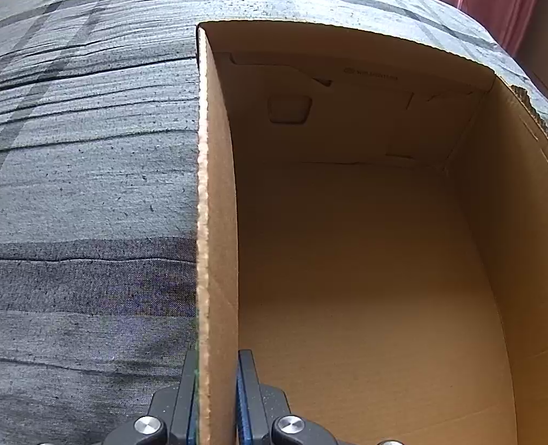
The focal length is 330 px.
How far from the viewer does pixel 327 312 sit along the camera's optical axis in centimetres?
19.1

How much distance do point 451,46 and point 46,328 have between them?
769 millimetres

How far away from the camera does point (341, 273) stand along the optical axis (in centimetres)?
20.7

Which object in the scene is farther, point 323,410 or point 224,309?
point 323,410

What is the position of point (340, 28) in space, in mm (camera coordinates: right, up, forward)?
(44, 118, 175)

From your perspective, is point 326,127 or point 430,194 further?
point 430,194

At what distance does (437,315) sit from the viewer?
7.96 inches

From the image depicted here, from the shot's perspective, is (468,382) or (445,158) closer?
(468,382)

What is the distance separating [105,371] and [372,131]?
0.244m

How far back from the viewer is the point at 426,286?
0.212 metres

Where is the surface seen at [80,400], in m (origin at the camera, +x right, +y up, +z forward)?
(-0.102, -0.094, 0.137)

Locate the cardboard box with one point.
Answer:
(383,280)

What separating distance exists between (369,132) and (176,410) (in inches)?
9.03

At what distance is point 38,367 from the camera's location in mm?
141

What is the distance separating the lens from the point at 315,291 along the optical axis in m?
0.198

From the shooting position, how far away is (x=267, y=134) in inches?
9.19

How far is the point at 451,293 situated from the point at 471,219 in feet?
0.243

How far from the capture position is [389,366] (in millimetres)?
178
